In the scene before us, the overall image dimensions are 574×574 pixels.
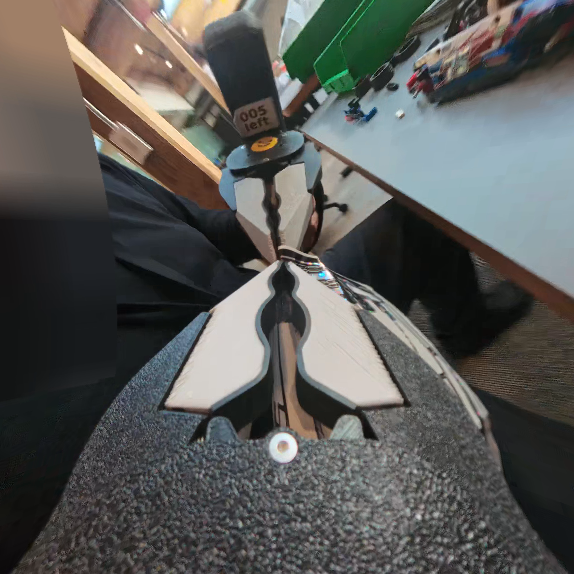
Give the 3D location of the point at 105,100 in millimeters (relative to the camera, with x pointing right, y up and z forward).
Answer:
(-623, 639, 852)

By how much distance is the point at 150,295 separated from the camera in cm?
23.4

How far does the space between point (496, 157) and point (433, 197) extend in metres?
0.050

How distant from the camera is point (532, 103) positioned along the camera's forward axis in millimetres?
207

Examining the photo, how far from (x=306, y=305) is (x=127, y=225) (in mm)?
251

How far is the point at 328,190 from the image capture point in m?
2.253

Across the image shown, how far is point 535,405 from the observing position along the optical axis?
0.587 m

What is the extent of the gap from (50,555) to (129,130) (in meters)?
1.150

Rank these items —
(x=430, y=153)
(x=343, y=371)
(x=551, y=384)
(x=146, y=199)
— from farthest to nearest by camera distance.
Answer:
(x=551, y=384) → (x=146, y=199) → (x=430, y=153) → (x=343, y=371)

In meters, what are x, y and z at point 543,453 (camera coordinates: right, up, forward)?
(0.194, -0.126, 0.188)

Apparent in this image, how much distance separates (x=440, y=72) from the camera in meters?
0.292

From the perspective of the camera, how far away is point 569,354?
0.595 m

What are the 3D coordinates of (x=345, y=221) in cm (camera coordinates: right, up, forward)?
(39.1, 44.4, 168.4)

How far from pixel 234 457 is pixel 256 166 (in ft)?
0.717

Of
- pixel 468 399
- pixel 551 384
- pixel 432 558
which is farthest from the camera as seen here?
pixel 551 384

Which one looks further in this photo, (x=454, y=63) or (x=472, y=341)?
(x=472, y=341)

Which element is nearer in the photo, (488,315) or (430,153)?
(430,153)

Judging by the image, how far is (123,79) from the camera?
4548mm

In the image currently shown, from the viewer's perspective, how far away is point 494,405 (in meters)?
0.236

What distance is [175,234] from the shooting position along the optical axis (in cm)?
29.2

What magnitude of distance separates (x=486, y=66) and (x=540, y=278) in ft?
0.823

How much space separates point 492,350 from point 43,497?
3.013ft

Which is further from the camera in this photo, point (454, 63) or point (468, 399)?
point (454, 63)
